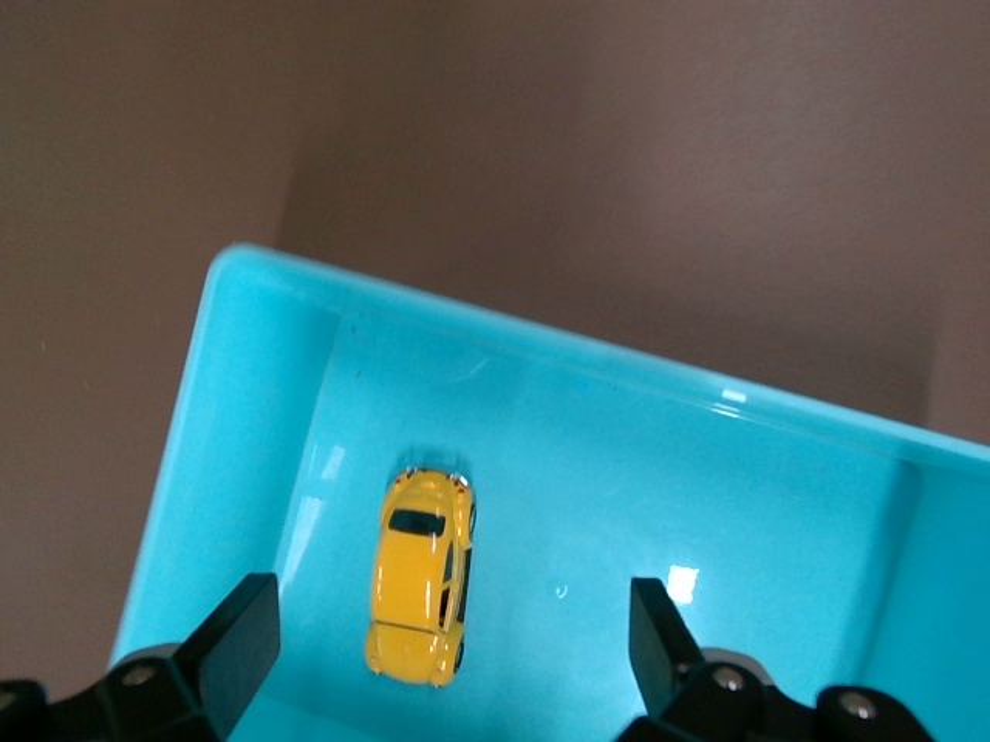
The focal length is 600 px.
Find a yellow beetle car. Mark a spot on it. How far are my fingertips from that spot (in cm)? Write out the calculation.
Where the fingertips would meet: pixel (459, 591), depth: about 16.4 cm
Yellow beetle car: pixel (413, 645), depth: about 29.1 cm
Forward = object depth - fingertip depth = 29.1 - 16.4 = 12.7 cm
Right of the fingertips: about -3.1 cm
Down from the fingertips: about 7.3 cm
Distance = sqrt(forward^2 + right^2 + down^2) = sqrt(12.7^2 + (-3.1)^2 + 7.3^2) = 15.0 cm
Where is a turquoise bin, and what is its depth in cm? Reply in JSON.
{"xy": [815, 532], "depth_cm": 28.6}
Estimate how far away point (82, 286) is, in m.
0.349
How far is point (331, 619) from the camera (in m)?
0.321
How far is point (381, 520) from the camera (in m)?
0.298
